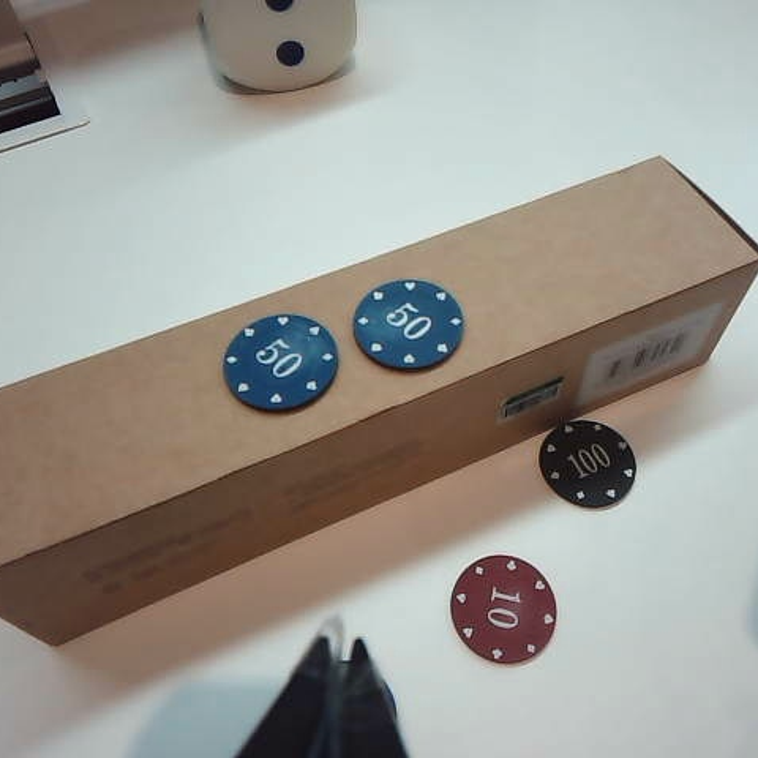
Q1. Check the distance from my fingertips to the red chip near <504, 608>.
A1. Roughly 7.1 inches

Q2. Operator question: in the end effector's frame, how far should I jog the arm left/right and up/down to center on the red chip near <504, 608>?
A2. 1.7 inches right; 4.8 inches down

